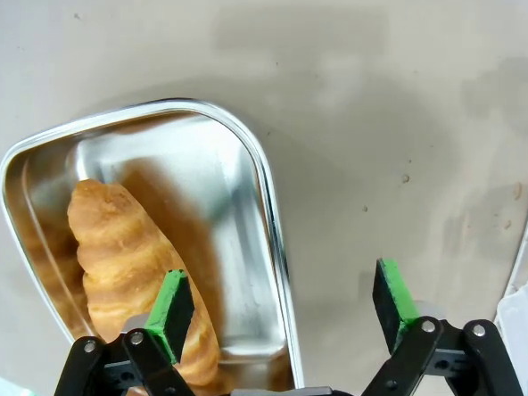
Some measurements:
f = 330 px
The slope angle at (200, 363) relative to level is 45 degrees.
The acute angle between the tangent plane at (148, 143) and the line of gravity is 89 degrees.
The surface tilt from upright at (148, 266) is 37 degrees.
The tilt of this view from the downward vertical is 24 degrees.
